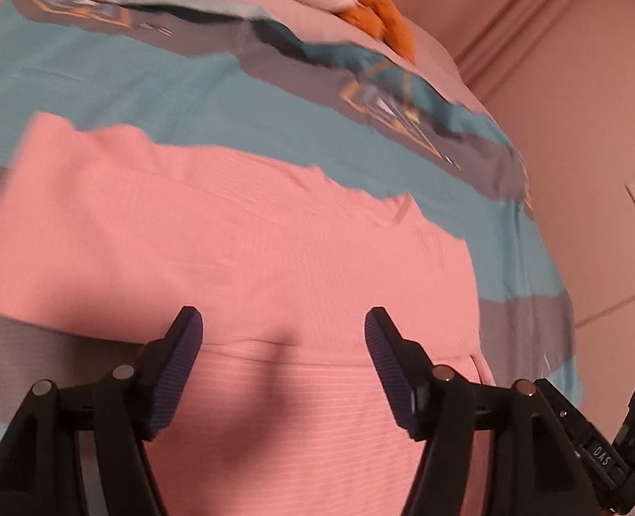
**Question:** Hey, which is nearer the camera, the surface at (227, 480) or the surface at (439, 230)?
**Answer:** I'd say the surface at (227, 480).

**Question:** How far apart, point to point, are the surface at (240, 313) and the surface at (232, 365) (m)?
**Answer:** It comes to 0.034m.

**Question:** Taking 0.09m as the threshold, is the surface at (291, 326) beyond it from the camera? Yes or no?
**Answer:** Yes

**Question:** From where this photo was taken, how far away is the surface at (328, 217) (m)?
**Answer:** It's about 0.272m away.

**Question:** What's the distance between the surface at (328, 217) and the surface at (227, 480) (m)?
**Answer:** They're about 0.223m apart.

